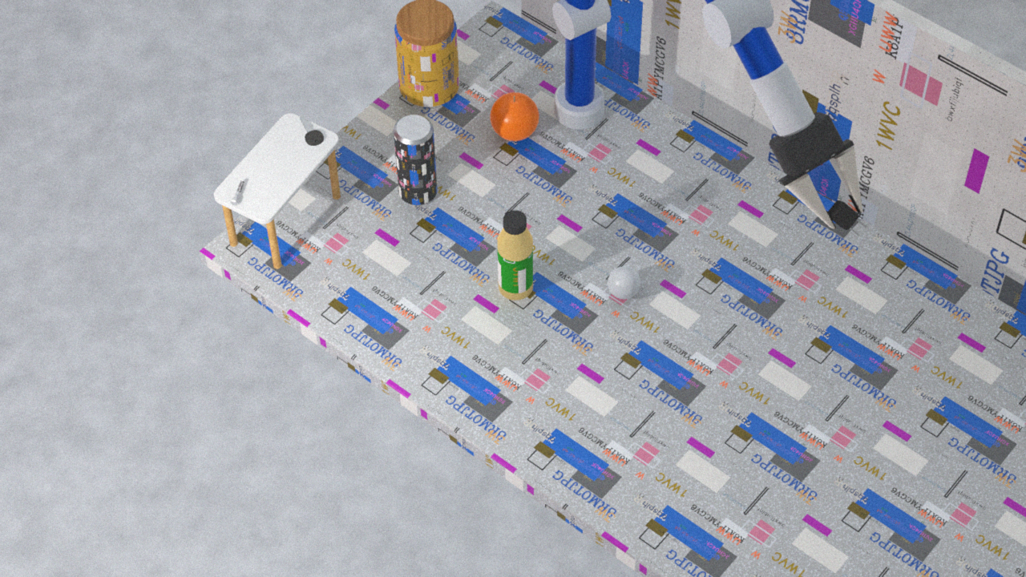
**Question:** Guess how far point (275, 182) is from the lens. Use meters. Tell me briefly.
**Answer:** It's roughly 2.59 m from the lens.

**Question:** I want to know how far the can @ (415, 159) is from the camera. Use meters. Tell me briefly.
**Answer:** The depth is 2.63 m.

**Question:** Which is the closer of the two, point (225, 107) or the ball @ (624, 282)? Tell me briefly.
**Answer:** That would be the ball @ (624, 282).

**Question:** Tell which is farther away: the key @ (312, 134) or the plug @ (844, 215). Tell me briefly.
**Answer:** The more distant is the key.

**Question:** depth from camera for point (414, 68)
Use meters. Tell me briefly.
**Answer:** That's 2.75 m.

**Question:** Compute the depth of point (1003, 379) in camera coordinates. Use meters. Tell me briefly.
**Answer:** That's 2.53 m.

